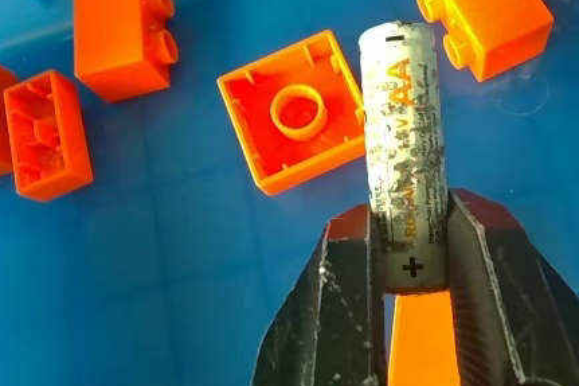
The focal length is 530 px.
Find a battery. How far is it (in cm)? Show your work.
Pixel: (402, 164)
Edges: (395, 21), (414, 290)
Apparent span = √((414 − 395)² + (290 − 21)²) = 270 px
Real span ≈ 4.8 cm
Depth = focal length × real span / apparent span = 530 × 4.8 / 270 = 9.4 cm
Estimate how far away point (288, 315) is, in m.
0.068
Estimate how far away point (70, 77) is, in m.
0.154
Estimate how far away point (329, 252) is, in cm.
7.9
